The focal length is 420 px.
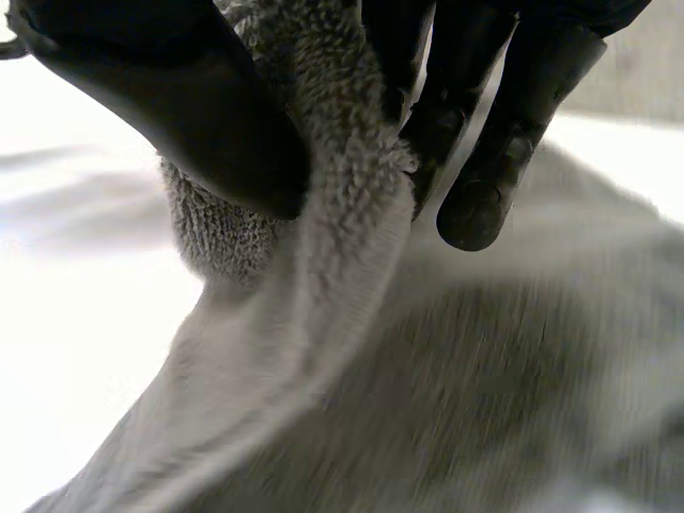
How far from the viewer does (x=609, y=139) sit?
0.523 m

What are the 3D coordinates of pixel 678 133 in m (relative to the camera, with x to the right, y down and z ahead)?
(0.449, -0.158, 0.551)

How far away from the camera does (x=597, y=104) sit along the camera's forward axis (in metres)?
0.597

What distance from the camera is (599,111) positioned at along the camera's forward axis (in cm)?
59.9

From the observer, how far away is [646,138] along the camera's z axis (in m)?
0.523

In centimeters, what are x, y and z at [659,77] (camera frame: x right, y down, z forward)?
(42.1, -23.0, 54.6)

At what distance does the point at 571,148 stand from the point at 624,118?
0.584 ft

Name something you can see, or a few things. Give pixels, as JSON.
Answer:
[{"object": "towel", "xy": [342, 214]}]

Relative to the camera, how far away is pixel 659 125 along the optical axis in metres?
0.566

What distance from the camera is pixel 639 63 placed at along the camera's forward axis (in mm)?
552

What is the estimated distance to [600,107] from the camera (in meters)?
0.596

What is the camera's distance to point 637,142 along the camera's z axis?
509 millimetres
